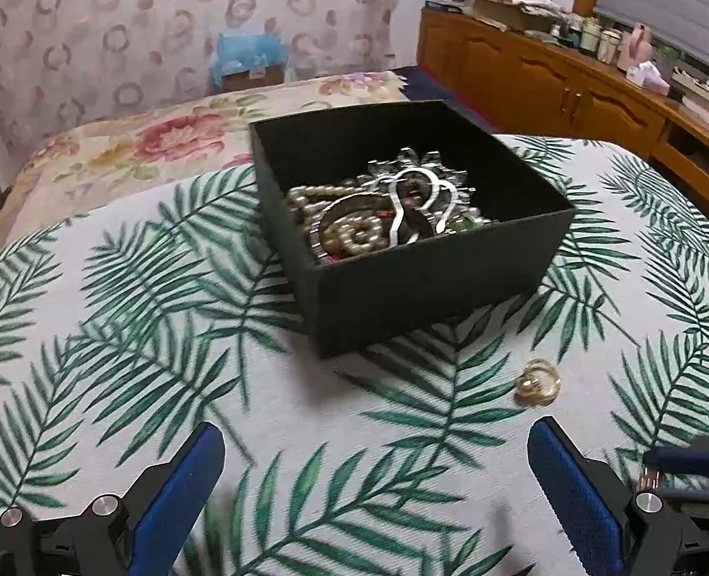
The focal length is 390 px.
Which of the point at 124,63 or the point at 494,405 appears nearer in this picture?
the point at 494,405

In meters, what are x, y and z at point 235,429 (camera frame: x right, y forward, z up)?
(-0.049, 0.142, -0.056)

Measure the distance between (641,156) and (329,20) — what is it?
1599mm

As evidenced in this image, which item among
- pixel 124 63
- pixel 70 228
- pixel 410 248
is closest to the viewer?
pixel 410 248

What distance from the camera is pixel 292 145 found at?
0.213 metres

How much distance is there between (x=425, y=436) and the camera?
0.142 metres

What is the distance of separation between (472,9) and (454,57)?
29.9 cm

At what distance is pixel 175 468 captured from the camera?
3.30 inches

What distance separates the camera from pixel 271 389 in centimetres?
15.5

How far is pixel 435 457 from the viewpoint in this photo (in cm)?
13.6

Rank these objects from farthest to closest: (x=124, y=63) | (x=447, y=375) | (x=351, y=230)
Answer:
(x=124, y=63) → (x=351, y=230) → (x=447, y=375)

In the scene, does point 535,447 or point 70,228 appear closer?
point 535,447

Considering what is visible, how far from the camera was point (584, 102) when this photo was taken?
3.677ft

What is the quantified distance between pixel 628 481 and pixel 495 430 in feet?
0.234

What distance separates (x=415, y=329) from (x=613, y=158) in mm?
341

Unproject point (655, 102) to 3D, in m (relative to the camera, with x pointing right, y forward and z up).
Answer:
(0.956, 0.852, 0.633)

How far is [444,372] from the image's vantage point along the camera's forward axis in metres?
0.162

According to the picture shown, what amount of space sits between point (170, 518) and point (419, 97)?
131.1 cm

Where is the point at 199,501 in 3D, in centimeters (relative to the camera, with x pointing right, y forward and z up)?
(-4.5, 9.0, -5.9)

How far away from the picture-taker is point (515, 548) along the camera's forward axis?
10.9 centimetres

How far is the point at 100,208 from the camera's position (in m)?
0.238

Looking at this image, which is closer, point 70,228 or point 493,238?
point 493,238

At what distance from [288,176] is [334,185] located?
3.1 centimetres
